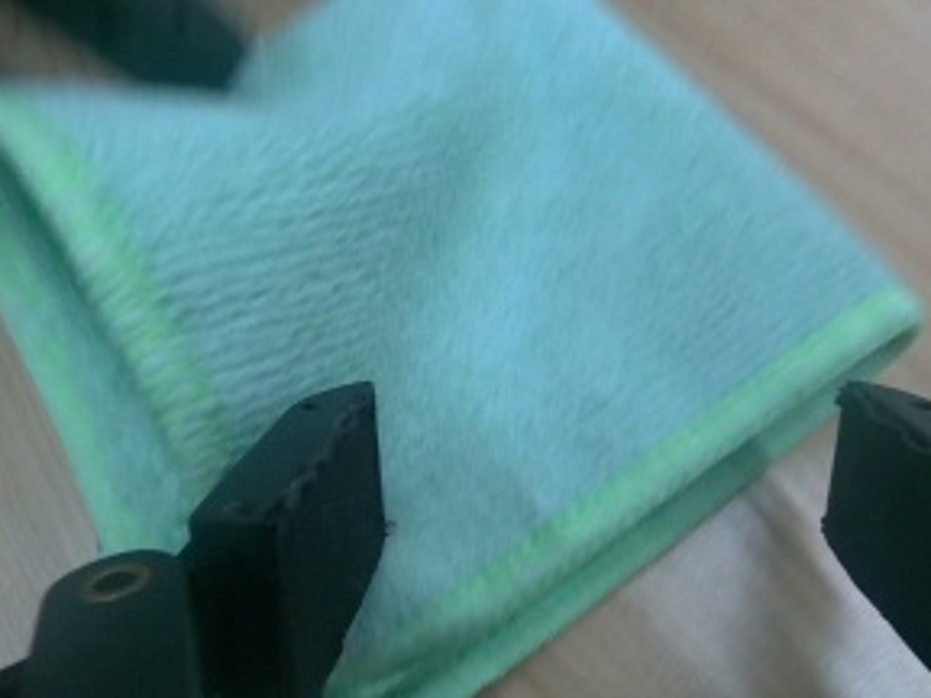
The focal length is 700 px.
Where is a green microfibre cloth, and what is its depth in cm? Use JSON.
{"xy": [463, 214], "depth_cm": 11.2}
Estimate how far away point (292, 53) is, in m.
0.128
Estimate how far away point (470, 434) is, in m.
0.097
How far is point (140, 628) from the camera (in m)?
0.057
